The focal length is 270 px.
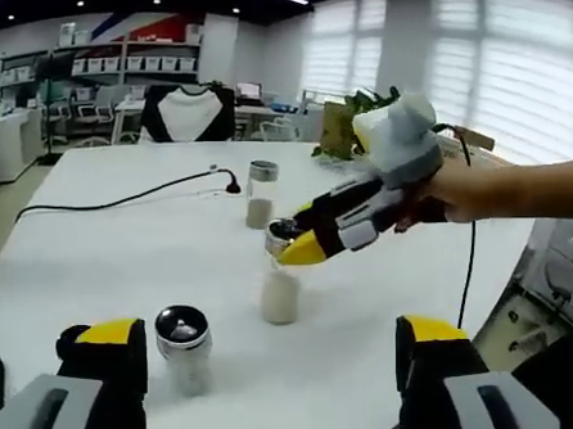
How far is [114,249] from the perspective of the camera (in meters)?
0.374

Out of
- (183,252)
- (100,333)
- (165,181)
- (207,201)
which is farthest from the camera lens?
(165,181)

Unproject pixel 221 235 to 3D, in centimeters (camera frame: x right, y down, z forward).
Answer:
(-11.6, 3.9, 47.7)

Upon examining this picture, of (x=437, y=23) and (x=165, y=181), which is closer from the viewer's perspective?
(x=165, y=181)

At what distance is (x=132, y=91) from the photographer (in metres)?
3.557

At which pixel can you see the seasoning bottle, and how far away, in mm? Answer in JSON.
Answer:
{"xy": [279, 297], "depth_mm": 299}

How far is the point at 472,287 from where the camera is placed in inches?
16.57

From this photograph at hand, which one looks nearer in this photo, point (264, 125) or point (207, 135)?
point (207, 135)

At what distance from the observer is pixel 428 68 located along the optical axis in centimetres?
215.9

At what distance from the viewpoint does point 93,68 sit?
3.254 meters

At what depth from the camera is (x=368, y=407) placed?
215 mm

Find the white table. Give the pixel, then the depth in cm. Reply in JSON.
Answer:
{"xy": [111, 243], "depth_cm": 38.7}

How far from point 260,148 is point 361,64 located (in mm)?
2578

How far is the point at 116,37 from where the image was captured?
3345mm

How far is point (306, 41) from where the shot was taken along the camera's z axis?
3.770m

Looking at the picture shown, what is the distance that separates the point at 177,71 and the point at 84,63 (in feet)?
5.922

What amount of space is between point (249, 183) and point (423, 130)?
0.349 m

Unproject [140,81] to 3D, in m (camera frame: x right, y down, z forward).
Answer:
(-2.535, -2.312, 3.809)

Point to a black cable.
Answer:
[152,192]

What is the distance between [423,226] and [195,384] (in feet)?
2.109
